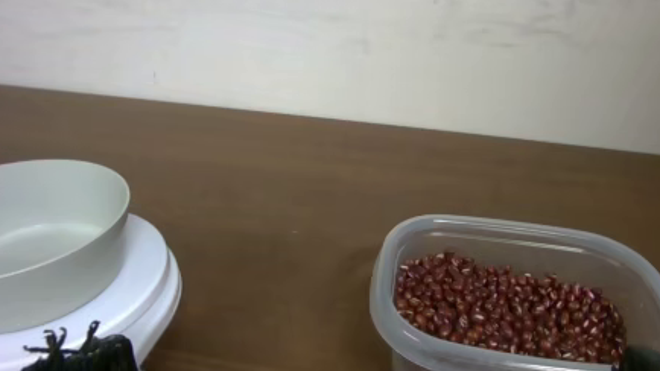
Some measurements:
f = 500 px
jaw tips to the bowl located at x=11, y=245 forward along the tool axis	19.1 cm.
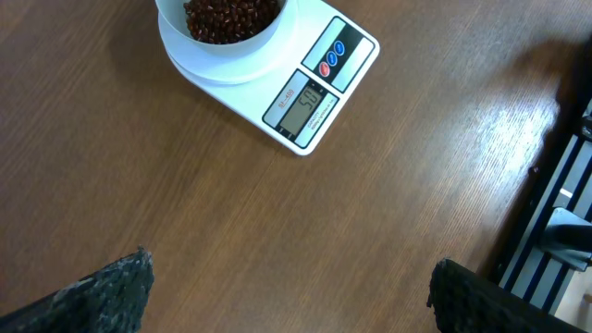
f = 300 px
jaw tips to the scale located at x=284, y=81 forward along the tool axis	25.1 cm.
